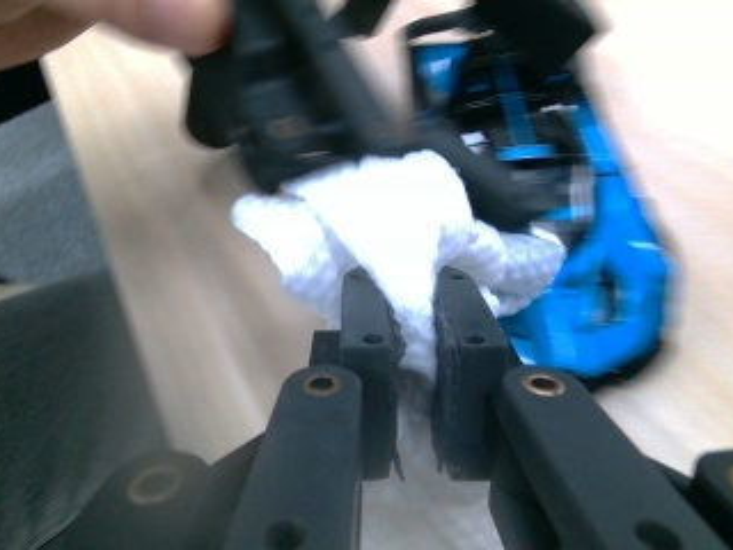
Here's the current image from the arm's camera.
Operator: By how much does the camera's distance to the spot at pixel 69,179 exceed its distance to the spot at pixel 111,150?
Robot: approximately 111.4 centimeters
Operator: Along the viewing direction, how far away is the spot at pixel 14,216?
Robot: approximately 131.3 centimeters
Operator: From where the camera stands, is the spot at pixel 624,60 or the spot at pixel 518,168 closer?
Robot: the spot at pixel 518,168
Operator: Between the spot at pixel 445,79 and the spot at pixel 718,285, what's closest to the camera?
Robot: the spot at pixel 718,285
